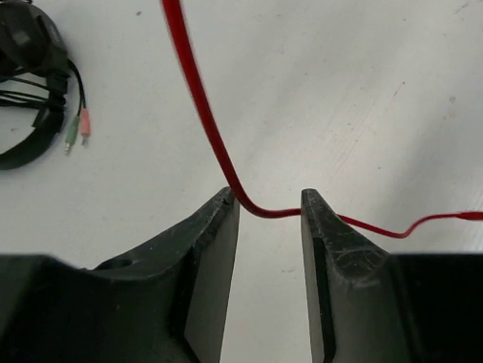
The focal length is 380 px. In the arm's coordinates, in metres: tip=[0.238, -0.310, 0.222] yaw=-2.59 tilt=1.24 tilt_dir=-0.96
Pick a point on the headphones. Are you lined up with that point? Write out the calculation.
Headphones: pixel (23, 41)
Going straight down, the gripper lands at: (316, 250)
Offset right in the picture ~ -0.304 m
Offset up in the picture ~ 0.215 m
Picture right, in the arm's axes = (cos(yaw), sin(yaw)) = (cos(-2.59), sin(-2.59)) = (-0.852, -0.524)
Picture up, in the arm's axes = (-sin(yaw), cos(yaw)) = (0.524, -0.852)
Move = offset right * picture right + offset up * picture up = -0.304 * (-0.852, -0.524) + 0.215 * (0.524, -0.852) = (0.372, -0.024) m
Goal = tip + move = (0.238, -0.310) + (0.372, -0.024) = (0.610, -0.334) m
Distance to move = sqrt(0.372**2 + (-0.024)**2) = 0.373 m
Lined up (within 0.02 m)? 0.373 >= 0.02, so no
